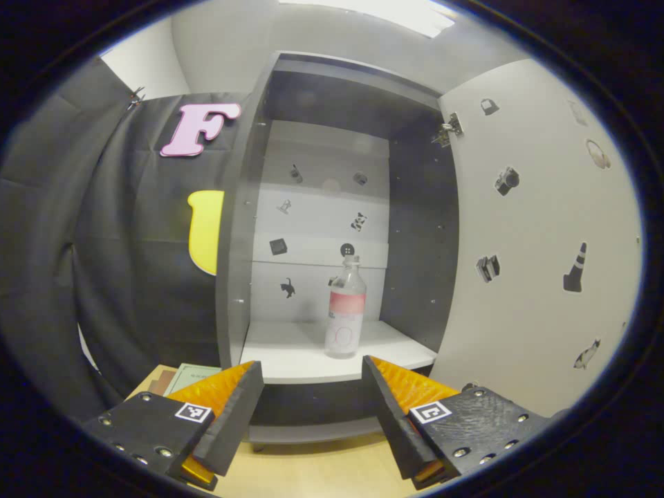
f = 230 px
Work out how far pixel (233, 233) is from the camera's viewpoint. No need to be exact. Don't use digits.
Nine inches.

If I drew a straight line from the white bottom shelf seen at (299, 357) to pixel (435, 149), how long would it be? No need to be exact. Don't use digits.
Twenty-two inches.

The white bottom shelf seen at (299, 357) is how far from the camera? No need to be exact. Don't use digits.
Fourteen inches.

